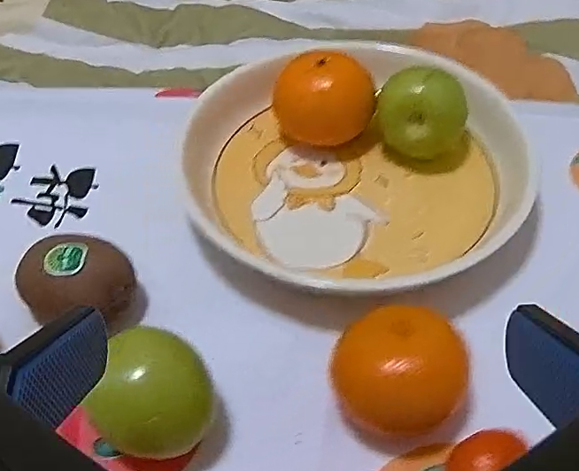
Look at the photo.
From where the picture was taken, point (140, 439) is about 25.1 cm away.
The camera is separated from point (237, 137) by 40.4 cm.
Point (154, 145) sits 41.7 cm from the camera.
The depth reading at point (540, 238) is 35.1 cm.
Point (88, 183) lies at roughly 39.4 cm from the camera.
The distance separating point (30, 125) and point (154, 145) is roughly 10.0 cm.
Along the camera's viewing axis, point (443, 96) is 35.8 cm out.
